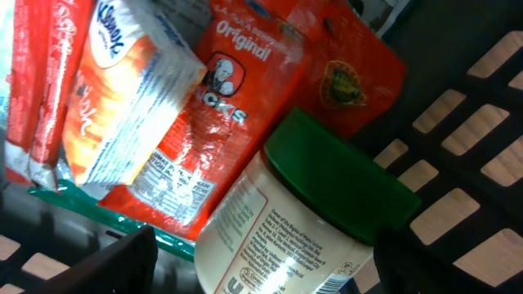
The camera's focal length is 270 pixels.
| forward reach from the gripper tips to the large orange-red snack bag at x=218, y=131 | 40 mm |
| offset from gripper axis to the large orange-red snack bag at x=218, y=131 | left by 20 mm / up by 25 mm |
